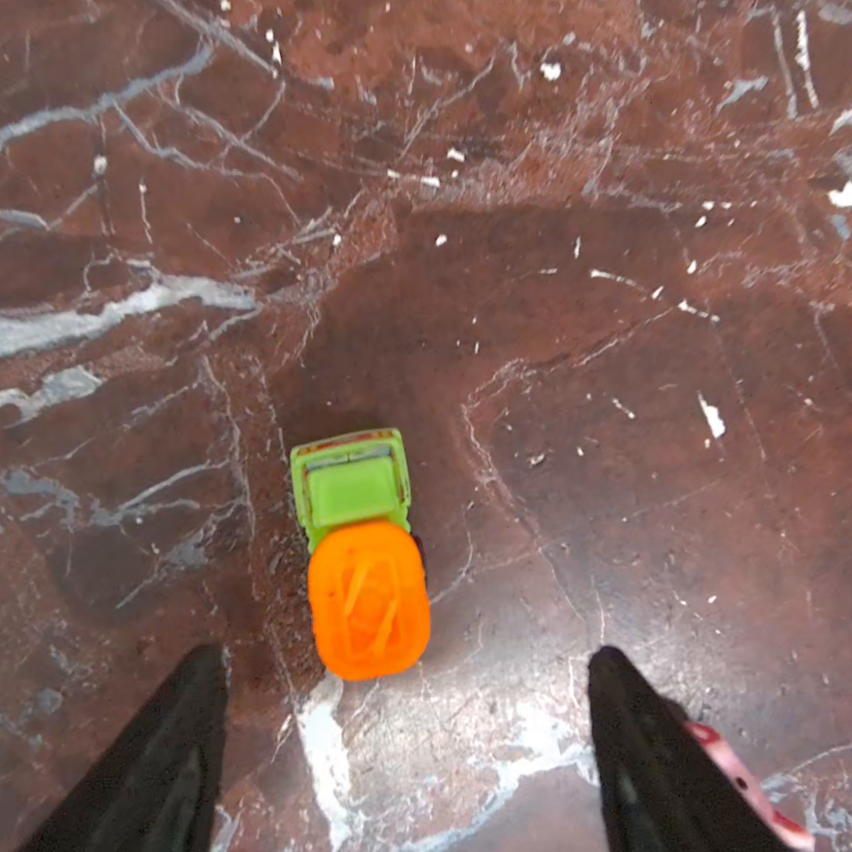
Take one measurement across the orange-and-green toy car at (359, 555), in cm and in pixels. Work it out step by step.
Actual span: about 2.4 cm
Edges: (310, 563), (418, 547)
Span in the image = sqrt((418 - 310)^2 + (563 - 547)^2) = 109 px
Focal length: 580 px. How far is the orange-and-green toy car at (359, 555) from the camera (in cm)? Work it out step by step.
Distance = focal length * actual span / span in the image = 580 * 2.4 / 109 = 12.8 cm
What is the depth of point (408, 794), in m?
0.153
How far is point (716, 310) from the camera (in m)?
0.183
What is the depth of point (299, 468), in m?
0.145
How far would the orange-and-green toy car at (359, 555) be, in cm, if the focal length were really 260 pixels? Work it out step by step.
Distance = focal length * actual span / span in the image = 260 * 2.4 / 109 = 5.7 cm
